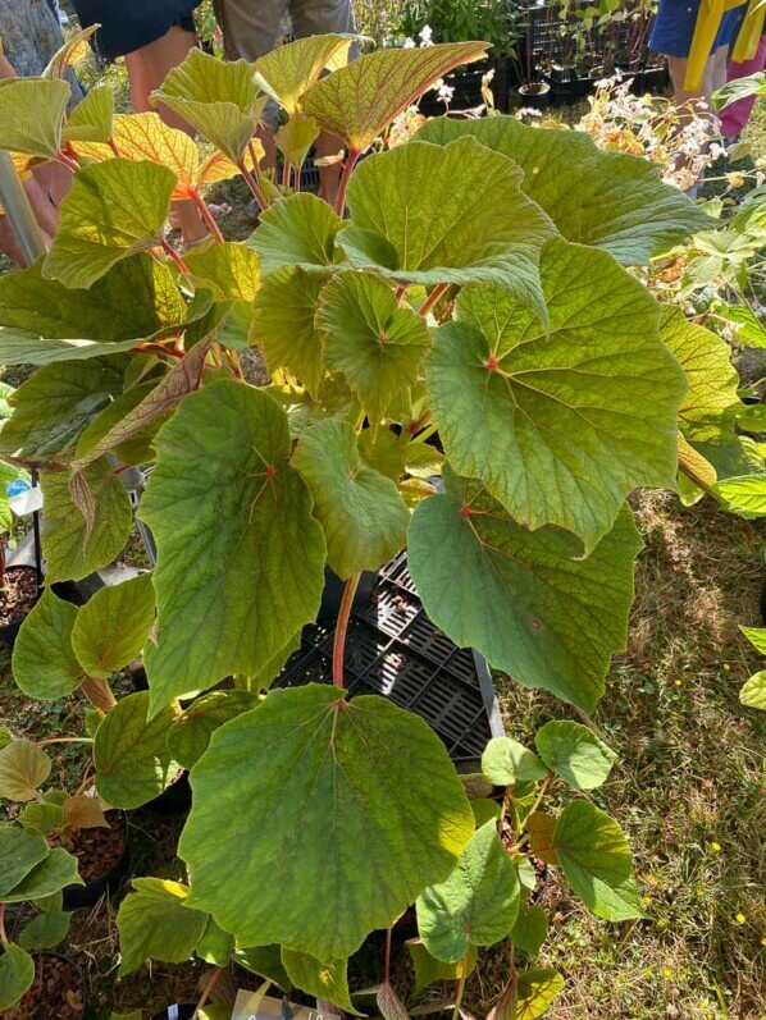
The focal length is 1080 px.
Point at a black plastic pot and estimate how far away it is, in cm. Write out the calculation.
Location: (103, 879)
Endpoints: (76, 909), (130, 827)
Apparent size = sqrt((130 - 76)^2 + (909 - 827)^2) = 98 px
Real size ≈ 10.9 cm
Depth = focal length * real size / apparent size = 1080 * 10.9 / 98 = 120.1 cm
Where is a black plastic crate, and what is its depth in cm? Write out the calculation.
Location: (405, 666)
Endpoints: (313, 625), (502, 727)
Apparent size = sqrt((502 - 313)^2 + (727 - 625)^2) = 215 px
Real size ≈ 25.9 cm
Depth = focal length * real size / apparent size = 1080 * 25.9 / 215 = 130.1 cm
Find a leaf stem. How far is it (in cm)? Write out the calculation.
Location: (343, 629)
Endpoints: (336, 686), (352, 575)
Apparent size = sqrt((352 - 336)^2 + (686 - 575)^2) = 112 px
Real size ≈ 9.7 cm
Depth = focal length * real size / apparent size = 1080 * 9.7 / 112 = 93.5 cm
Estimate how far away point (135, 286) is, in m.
0.897
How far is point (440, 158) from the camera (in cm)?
77.1
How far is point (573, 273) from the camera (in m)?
0.774
